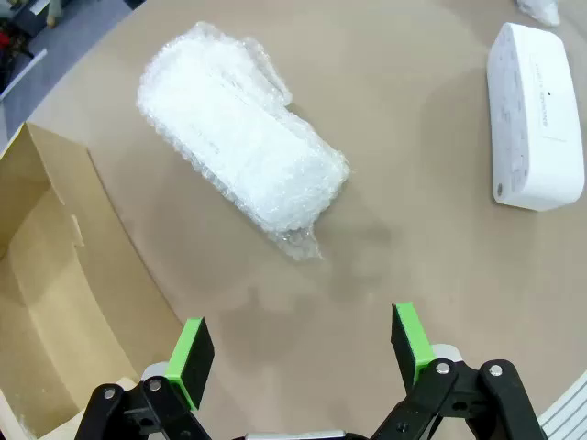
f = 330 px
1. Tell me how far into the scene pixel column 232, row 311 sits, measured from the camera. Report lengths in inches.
10.0 in.
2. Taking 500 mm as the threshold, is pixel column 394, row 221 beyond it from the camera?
No.
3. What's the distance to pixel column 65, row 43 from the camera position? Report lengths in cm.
155.6 cm.
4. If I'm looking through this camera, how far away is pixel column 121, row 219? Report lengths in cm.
27.9 cm.
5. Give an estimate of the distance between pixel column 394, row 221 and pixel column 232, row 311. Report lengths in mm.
143 mm.
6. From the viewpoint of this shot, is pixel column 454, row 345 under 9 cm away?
No.
